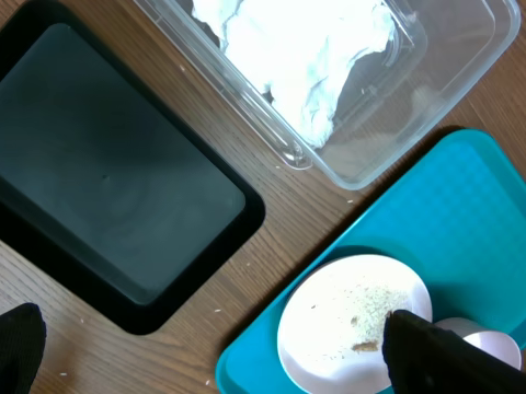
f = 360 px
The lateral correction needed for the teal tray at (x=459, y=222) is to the right.
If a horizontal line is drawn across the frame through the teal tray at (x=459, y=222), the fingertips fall below it.
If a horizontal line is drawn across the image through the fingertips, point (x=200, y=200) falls above it.
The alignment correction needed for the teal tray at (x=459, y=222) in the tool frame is 285 mm to the right and 136 mm down.
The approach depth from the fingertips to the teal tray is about 290 mm.
